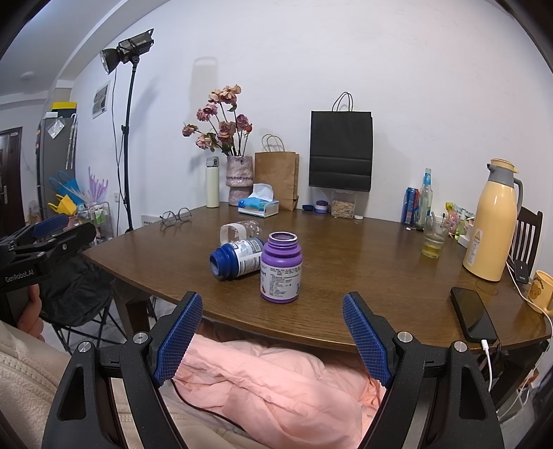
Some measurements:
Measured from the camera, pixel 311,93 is 88.4 cm away.
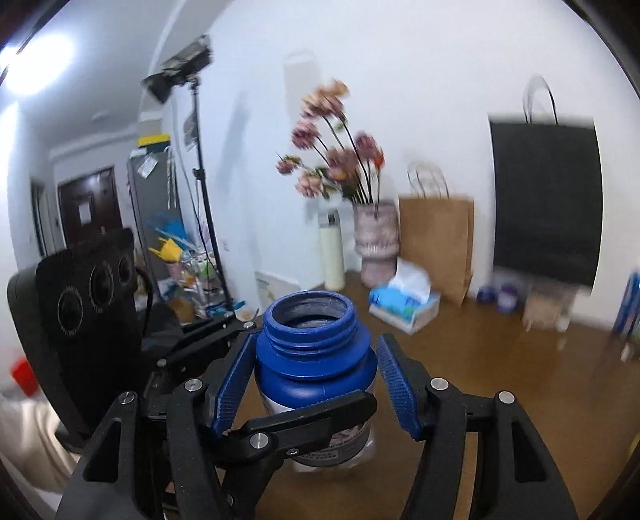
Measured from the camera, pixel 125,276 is 10.5 cm away.
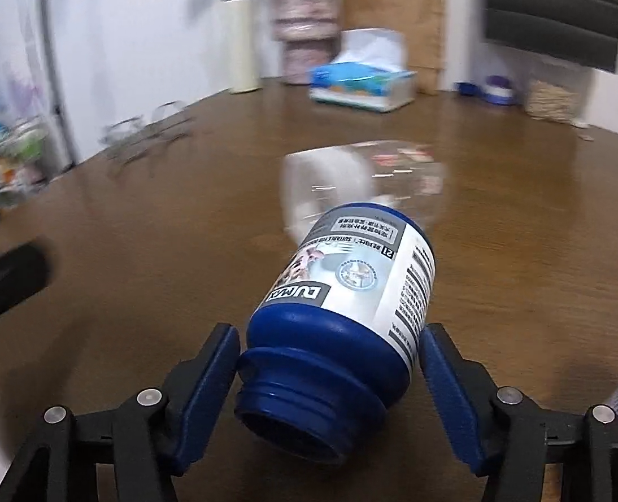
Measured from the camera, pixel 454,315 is 17.8 cm away.
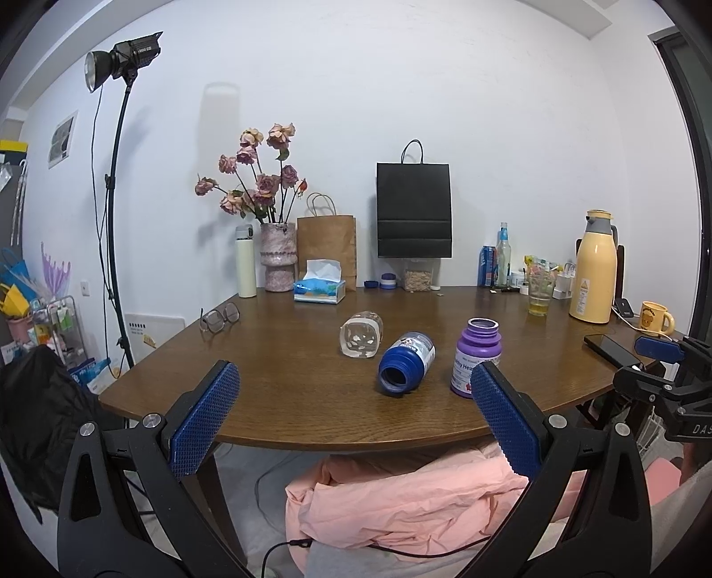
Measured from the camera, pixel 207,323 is 53.1 cm away.
